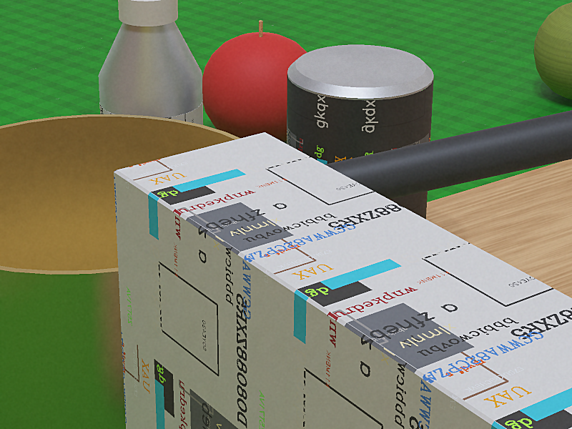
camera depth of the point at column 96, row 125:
69 centimeters.
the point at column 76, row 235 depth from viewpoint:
72 centimeters.
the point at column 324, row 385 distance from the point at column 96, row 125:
34 centimeters.
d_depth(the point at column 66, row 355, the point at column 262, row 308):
16 centimeters.
